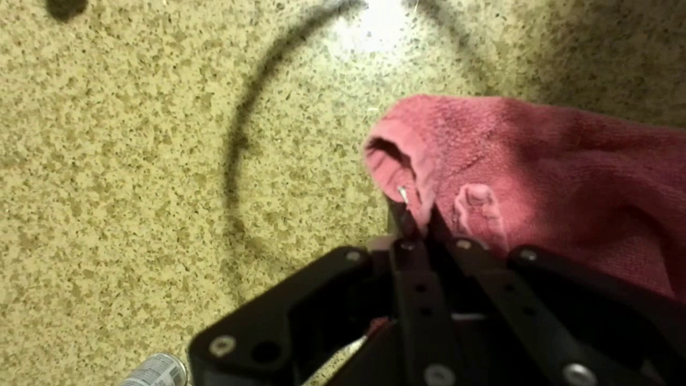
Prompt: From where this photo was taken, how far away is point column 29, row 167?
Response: 10.9 inches.

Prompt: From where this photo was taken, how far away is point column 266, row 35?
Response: 9.5 inches.

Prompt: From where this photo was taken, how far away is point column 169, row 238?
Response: 10.6 inches.

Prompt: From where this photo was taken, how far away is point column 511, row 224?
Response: 7.1 inches.

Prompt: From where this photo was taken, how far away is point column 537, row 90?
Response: 8.9 inches.

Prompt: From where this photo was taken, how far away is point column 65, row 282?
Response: 11.2 inches.

